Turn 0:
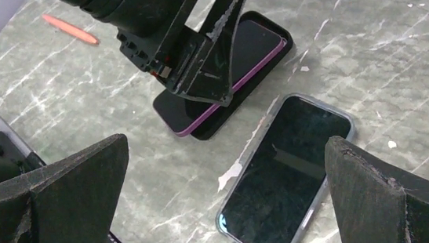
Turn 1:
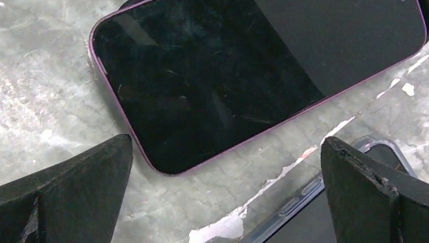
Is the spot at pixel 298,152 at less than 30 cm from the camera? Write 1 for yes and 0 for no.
1
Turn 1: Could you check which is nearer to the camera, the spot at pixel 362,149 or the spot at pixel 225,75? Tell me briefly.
the spot at pixel 225,75
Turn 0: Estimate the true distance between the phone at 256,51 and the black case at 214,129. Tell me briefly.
That's roughly 9.4 cm.
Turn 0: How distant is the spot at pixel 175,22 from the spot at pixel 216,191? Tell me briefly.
~17.2 cm
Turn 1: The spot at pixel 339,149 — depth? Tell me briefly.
About 11.9 cm from the camera.
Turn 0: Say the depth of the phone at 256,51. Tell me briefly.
35.3 cm or so.
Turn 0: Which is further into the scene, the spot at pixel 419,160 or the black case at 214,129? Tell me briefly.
Looks like the black case at 214,129.
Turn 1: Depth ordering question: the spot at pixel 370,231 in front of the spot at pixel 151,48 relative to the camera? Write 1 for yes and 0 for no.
1
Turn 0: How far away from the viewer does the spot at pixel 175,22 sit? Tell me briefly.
Roughly 25.6 cm from the viewpoint.
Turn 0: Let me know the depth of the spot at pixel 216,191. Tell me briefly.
Close to 34.5 cm.
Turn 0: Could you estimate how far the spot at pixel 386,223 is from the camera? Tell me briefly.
8.6 cm, roughly.
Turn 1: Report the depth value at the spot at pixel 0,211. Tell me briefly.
Somewhere near 7.3 cm.
